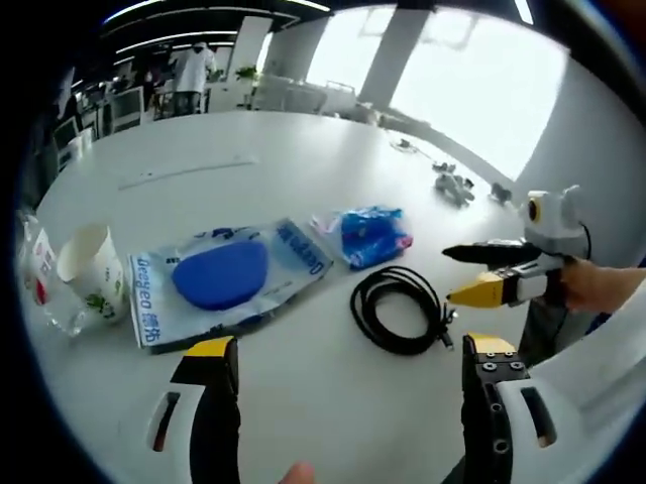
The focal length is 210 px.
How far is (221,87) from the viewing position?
6.035 ft

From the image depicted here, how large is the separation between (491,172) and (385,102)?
5.194 feet

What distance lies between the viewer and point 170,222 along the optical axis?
21.9 cm

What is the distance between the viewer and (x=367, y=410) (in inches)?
5.75

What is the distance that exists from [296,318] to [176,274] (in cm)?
13.2

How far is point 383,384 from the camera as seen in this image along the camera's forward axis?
0.168 meters

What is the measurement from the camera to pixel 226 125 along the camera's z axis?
21.44 inches

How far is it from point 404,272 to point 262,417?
24.6 cm

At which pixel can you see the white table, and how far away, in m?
(303, 161), 0.456 m

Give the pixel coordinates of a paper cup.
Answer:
(93,270)

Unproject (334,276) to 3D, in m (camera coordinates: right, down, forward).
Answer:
(-0.010, 0.032, 0.248)

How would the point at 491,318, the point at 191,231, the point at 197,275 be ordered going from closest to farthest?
the point at 197,275 < the point at 191,231 < the point at 491,318

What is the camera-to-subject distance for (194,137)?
1.404 ft

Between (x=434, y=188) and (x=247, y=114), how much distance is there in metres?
0.788

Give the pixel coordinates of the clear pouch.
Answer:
(294, 264)

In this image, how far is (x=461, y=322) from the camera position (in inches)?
9.90

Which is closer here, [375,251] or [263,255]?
[263,255]

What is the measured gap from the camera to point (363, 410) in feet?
0.477

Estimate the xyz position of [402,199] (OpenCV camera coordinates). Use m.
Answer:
(0.134, -0.114, 0.468)

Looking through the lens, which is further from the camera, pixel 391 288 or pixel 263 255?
pixel 391 288

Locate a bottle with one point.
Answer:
(35,267)
